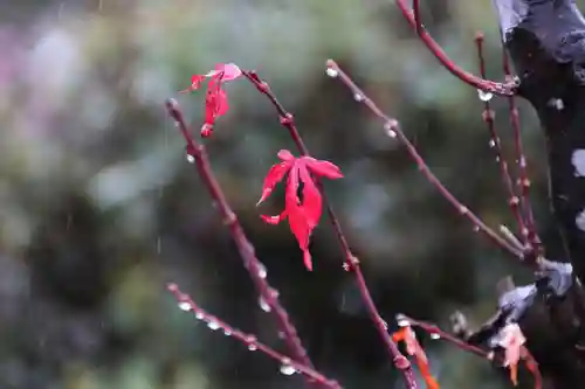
the orange leaf fragment at column 417, row 354 depth from viewpoint: 44.6cm
the reddish brown branch at column 339, row 235 depth (from camera): 42.4cm
width (the red maple leaf at column 293, row 202): 3.4cm
the thin twig at column 239, row 237 camera depth: 46.9cm
